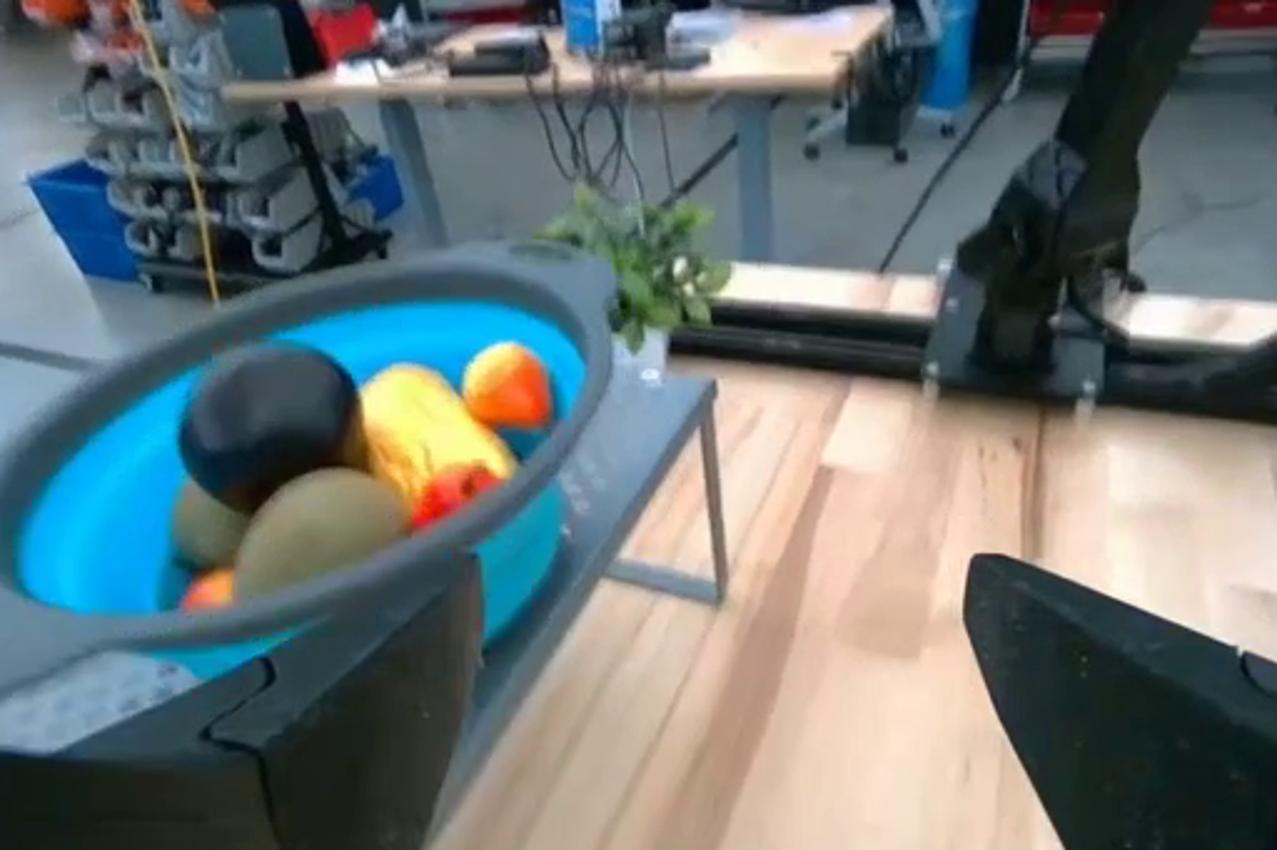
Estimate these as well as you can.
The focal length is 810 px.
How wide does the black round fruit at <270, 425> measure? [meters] About 0.054 meters
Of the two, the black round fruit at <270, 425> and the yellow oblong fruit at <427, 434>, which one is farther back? The yellow oblong fruit
